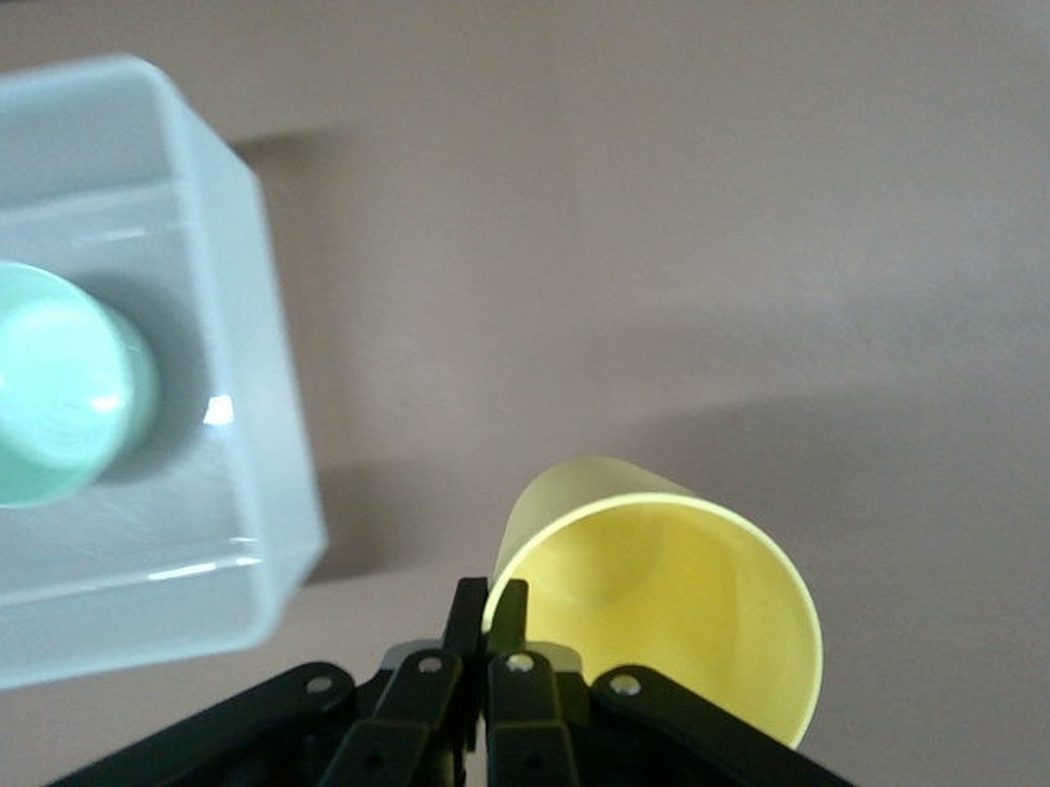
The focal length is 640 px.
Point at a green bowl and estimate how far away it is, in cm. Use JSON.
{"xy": [77, 369], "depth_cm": 35.1}
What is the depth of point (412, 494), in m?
0.355
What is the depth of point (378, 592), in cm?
35.8
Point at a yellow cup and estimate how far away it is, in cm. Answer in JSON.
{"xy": [647, 574], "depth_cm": 21.9}
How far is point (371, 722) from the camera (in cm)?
9.4
